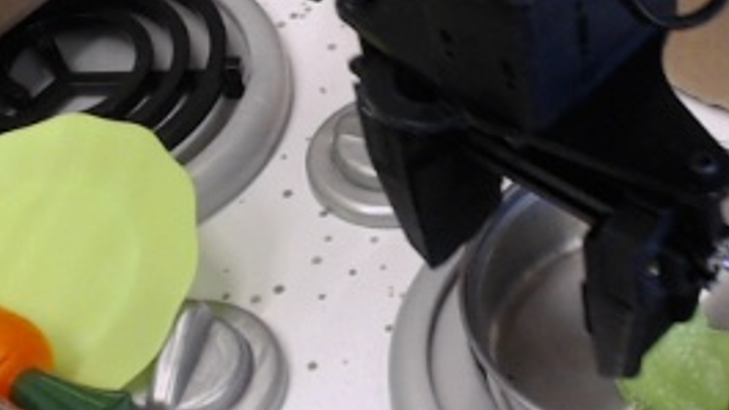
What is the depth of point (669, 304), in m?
0.37
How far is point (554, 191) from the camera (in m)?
0.35
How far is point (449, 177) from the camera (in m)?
0.38
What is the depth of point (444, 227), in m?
0.39
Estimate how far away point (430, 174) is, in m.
0.38
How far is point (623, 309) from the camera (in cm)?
33.8
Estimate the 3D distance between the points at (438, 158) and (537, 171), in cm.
3.9
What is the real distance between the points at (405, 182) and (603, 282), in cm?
5.8
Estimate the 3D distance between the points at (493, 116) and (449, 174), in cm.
5.2
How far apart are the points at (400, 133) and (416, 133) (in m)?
0.004
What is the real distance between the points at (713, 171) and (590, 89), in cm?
3.3
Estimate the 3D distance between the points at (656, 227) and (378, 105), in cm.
7.1
